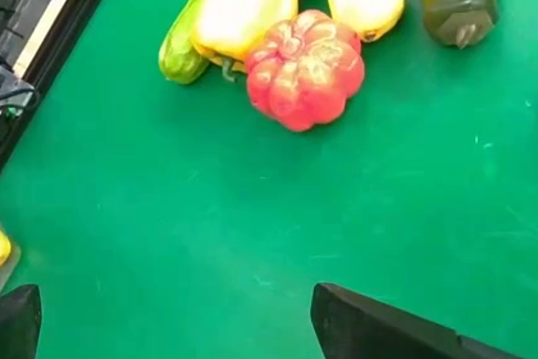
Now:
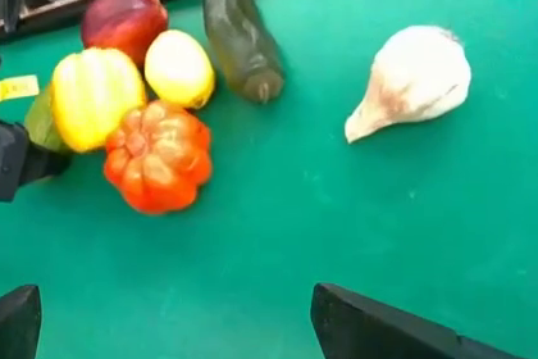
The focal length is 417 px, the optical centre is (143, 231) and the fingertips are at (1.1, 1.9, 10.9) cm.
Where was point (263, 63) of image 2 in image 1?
[478, 0]
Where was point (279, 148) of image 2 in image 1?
[454, 102]
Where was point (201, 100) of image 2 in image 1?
[375, 34]
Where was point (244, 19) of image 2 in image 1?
out of view
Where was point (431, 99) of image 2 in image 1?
out of view
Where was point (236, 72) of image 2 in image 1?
[438, 6]
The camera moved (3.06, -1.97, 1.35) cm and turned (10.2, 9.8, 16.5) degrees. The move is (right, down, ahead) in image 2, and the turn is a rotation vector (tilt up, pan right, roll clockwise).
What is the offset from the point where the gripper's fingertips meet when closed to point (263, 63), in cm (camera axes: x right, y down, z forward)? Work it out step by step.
In image 1: (478, 0)
Lens distortion: small
Without the rotation = (478, 0) rotated by (-10.2, -9.8, -16.5) degrees = (300, 45)
Shift in x = 300 - 263 = 37 px
Pixels from centre = 300 - 143 = 157 px
Depth = (focal length × move right - pixels from centre × move ahead) / shift = (417 × 3.06 - 157 × 1.35) / 37 = (1276.02 - 211.95) / 37 = 1064.07 / 37 = 28.8 cm
Right of the camera = (x - centre x) × depth / focal length = (263 - 143) × 28.8 / 417 = 8.3 cm
Down from the camera = (y - centre y) × depth / focal length = (63 - 231) × 28.8 / 417 = -11.6 cm
From the fingertips = (right, down, depth) - fingertips = (8.3, -11.6, 28.8) - (1.1, 1.9, 10.9) = (7.2, -13.5, 17.9) cm
Would the fingertips close on that exact spot? no
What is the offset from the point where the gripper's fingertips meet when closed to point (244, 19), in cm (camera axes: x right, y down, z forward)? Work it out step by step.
In image 1: out of view, so can't triangulate
Depth by eye ≈ 30.4 cm
Right of the camera = (x - centre x) × depth / focal length = (244 - 143) × 30.4 / 417 = 7.4 cm
Down from the camera = (y - centre y) × depth / focal length = (19 - 231) × 30.4 / 417 = -15.5 cm
From the fingertips = (right, down, depth) - fingertips = (7.4, -15.5, 30.4) - (1.1, 1.9, 10.9) = (6.3, -17.4, 19.5) cm
Would the fingertips close on that exact spot? no
